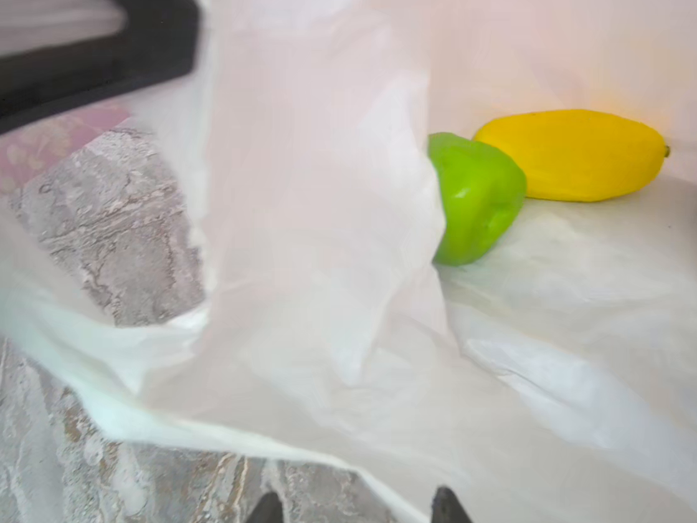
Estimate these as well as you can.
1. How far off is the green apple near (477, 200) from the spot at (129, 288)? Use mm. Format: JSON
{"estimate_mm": 245}
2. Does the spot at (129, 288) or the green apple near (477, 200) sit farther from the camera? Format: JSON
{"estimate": "spot at (129, 288)"}
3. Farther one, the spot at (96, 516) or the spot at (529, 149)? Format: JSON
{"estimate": "spot at (529, 149)"}
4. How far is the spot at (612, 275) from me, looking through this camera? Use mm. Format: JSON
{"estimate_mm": 252}
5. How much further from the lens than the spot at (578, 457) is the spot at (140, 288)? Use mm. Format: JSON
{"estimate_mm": 107}
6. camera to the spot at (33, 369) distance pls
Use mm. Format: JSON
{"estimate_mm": 272}
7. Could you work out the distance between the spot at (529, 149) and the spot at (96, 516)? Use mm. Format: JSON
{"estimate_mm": 313}
